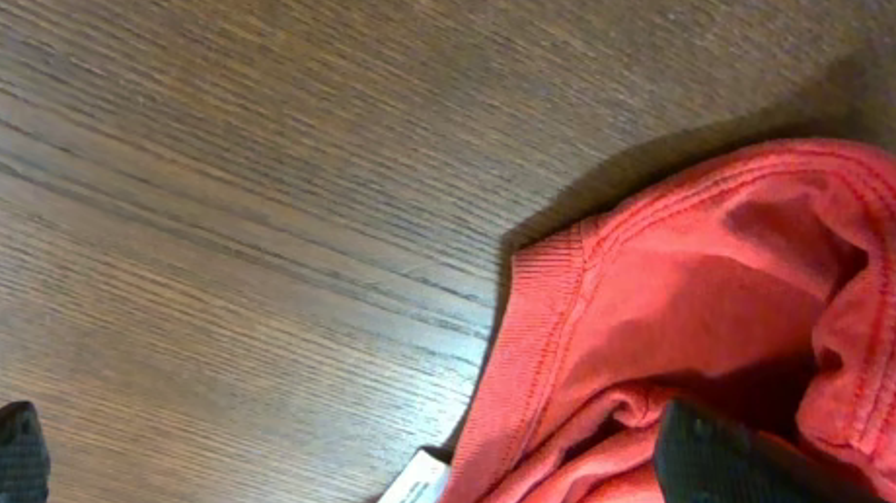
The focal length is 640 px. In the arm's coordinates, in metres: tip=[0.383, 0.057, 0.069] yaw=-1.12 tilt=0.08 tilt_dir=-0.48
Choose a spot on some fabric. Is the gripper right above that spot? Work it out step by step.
Fabric: at (758, 295)
Where the gripper would land: (334, 217)
Gap right in the picture: about 0.123 m
Gap up in the picture: about -0.025 m
Picture right, in the arm's axes = (cos(yaw), sin(yaw)) = (cos(-1.12), sin(-1.12)) = (0.436, -0.900)
Picture up, in the arm's axes = (-sin(yaw), cos(yaw)) = (0.900, 0.436)
Move = gap right * picture right + gap up * picture up = 0.123 * (0.436, -0.900) + (-0.025) * (0.900, 0.436) = (0.031, -0.122) m
Goal = tip + move = (0.383, 0.057) + (0.031, -0.122) = (0.414, -0.065) m
Length of the move = sqrt(0.031^2 + (-0.122)^2) = 0.126 m
Lined up (within 0.02 m)? 0.126 >= 0.02, so no
